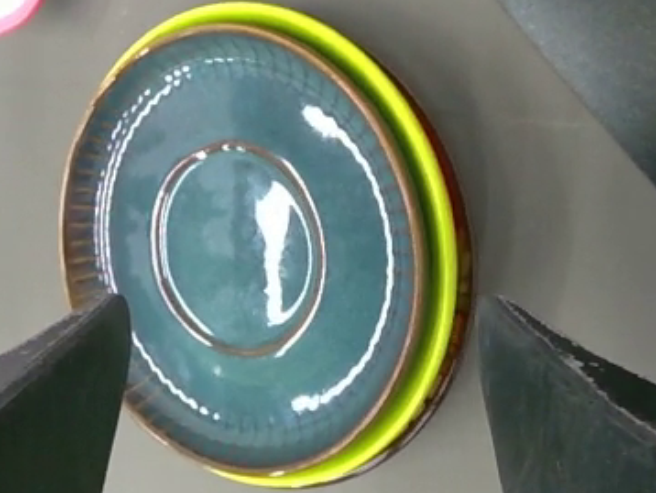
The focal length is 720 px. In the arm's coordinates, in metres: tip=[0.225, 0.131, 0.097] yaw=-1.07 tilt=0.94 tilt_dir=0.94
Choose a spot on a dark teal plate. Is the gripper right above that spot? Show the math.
Dark teal plate: pixel (240, 197)
Spot straight below the gripper: (399, 278)
Gap right in the image ≈ -0.058 m
Gap up in the image ≈ 0.021 m
Image right, in the arm's axes = (cos(yaw), sin(yaw)) = (cos(-1.07), sin(-1.07)) = (0.480, -0.877)
Image up, in the arm's axes = (-sin(yaw), cos(yaw)) = (0.877, 0.480)
Move = gap right × image right + gap up × image up = -0.058 × (0.480, -0.877) + 0.021 × (0.877, 0.480) = (-0.009, 0.061) m
Target = tip + move = (0.225, 0.131) + (-0.009, 0.061) = (0.216, 0.192) m
Distance to move = √((-0.009)² + 0.061²) = 0.062 m
Lined up (within 0.02 m)? 0.062 ≥ 0.02, so no
